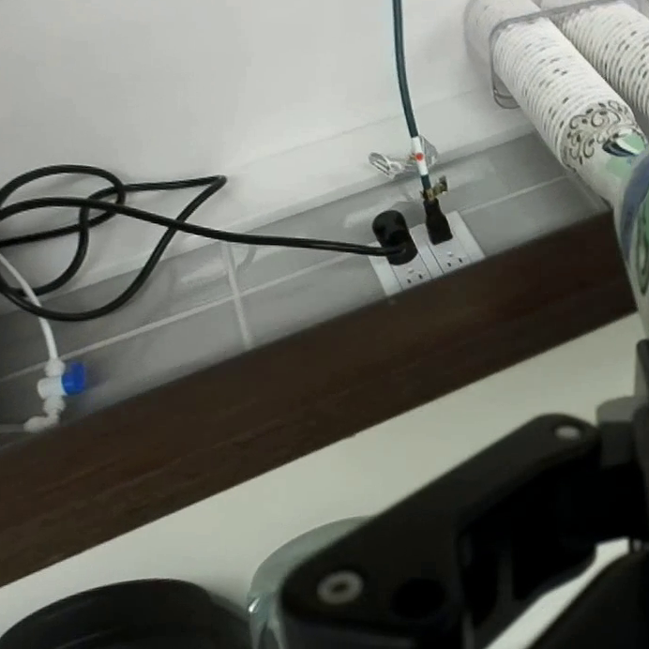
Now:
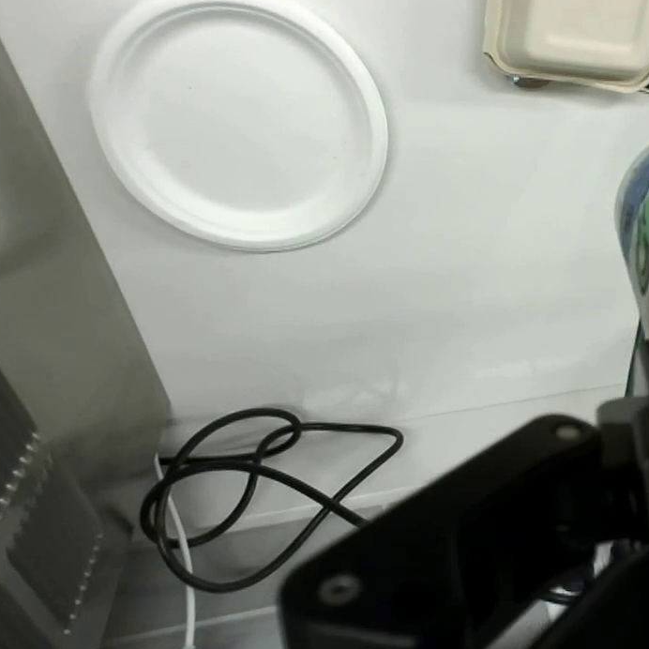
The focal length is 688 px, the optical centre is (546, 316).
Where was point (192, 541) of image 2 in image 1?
[37, 290]
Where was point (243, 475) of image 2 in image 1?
[73, 238]
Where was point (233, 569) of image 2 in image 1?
[84, 306]
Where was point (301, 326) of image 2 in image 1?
[81, 76]
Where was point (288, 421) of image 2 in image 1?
[108, 181]
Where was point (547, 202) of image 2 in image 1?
out of view
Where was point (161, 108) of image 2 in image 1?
out of view
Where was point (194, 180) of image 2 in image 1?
out of view
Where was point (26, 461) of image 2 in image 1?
out of view
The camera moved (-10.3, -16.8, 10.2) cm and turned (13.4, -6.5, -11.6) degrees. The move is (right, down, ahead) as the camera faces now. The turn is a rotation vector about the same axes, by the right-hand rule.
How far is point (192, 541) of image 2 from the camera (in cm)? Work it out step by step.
In image 1: (37, 290)
Lens distortion: small
Corrected for the turn = (37, 290) rotated by (-13.4, 6.5, 11.6) degrees = (146, 359)
Shift in y = 359 − 541 = -182 px
Pixels from centre = 359 − 316 = 43 px
Depth = (focal length × move down − pixels from centre × move ahead) ÷ shift = (688 × (-16.8) − 43 × 10.2) ÷ (-182) = (-11558.4 − 438.6) ÷ (-182) = -11997 ÷ (-182) = 65.9 cm
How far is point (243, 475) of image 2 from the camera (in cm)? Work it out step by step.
In image 1: (73, 238)
Lens distortion: small
Corrected for the turn = (73, 238) rotated by (-13.4, 6.5, 11.6) degrees = (192, 319)
Shift in y = 319 − 475 = -156 px
Pixels from centre = 319 − 316 = 3 px
Depth = (focal length × move down − pixels from centre × move ahead) ÷ shift = (688 × (-16.8) − 3 × 10.2) ÷ (-156) = (-11558.4 − 30.6) ÷ (-156) = -11589 ÷ (-156) = 74.3 cm
